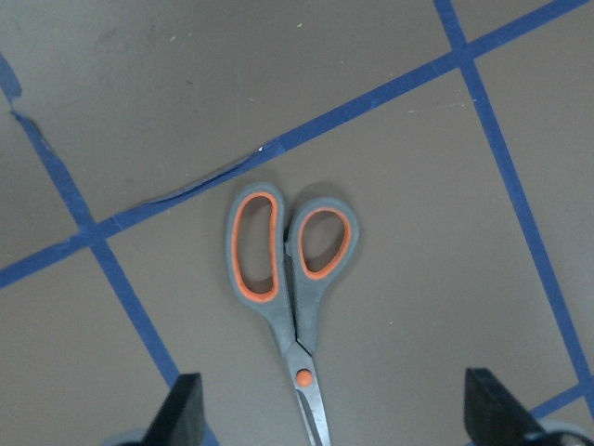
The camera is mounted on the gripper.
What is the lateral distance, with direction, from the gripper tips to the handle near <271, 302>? left: 2.9 centimetres
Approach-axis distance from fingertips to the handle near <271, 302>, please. 9.2 centimetres
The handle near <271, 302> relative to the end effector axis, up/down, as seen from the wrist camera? up: 0.3 centimetres
